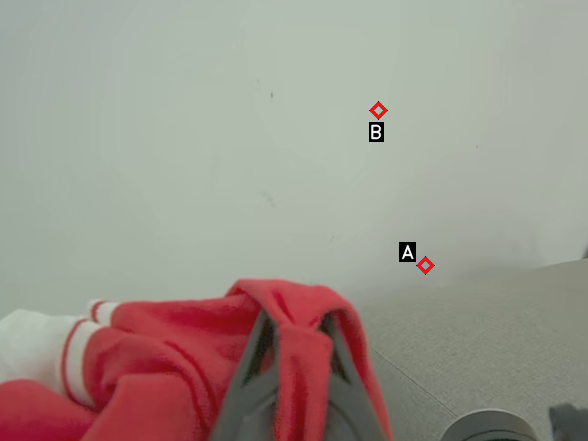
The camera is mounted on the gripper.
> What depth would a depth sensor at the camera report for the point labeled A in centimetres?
Around 108.8 centimeters
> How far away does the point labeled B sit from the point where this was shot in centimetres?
Around 83.9 centimeters
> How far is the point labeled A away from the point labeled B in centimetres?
Around 43.0 centimeters
